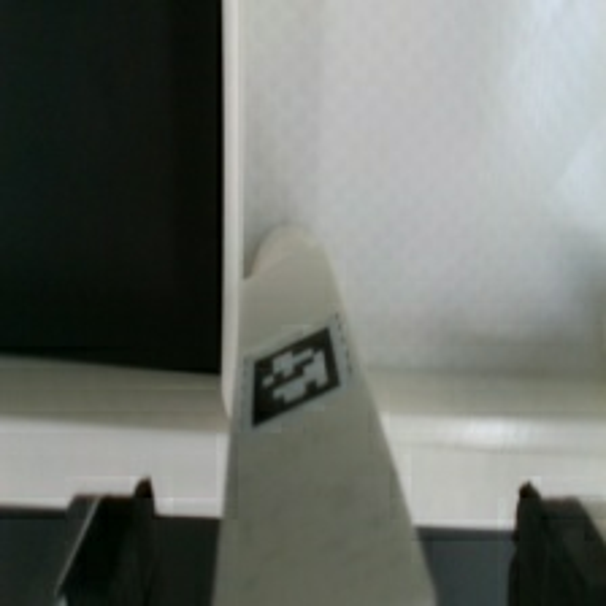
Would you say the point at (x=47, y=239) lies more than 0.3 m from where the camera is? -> Nope.
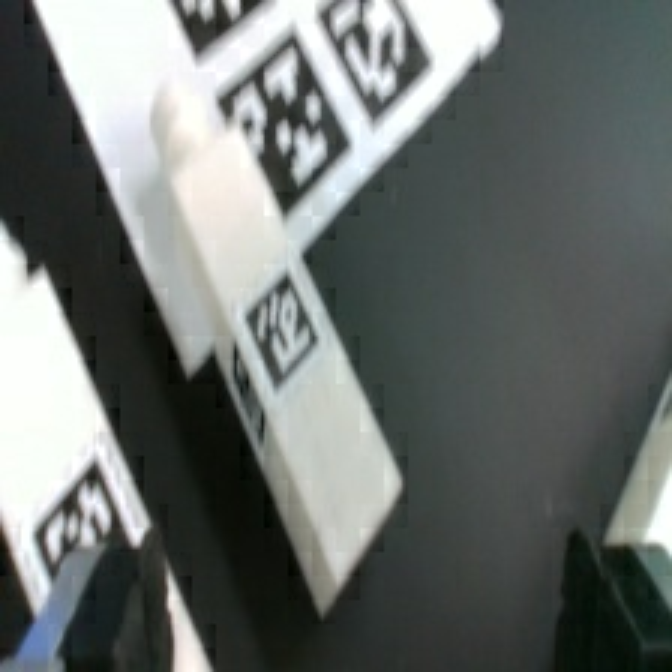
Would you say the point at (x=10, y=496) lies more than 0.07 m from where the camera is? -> Yep.
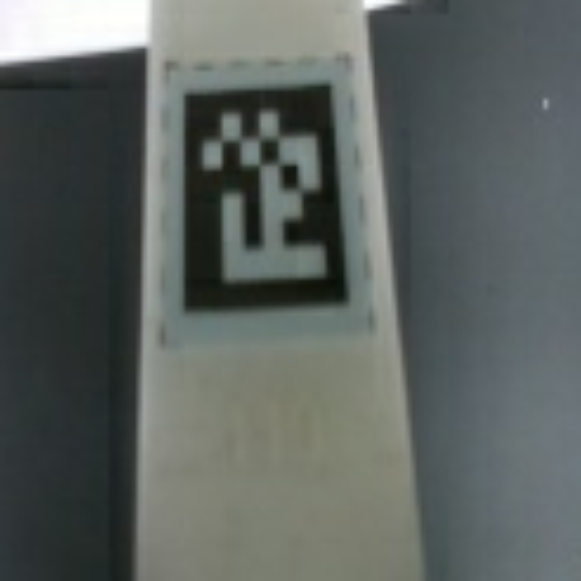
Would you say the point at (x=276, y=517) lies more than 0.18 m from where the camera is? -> Nope.
